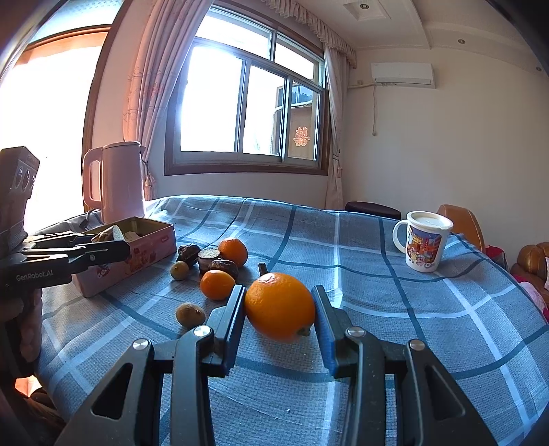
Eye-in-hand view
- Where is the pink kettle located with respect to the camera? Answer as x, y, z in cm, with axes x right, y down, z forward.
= [-41.8, -14.7, 42.0]
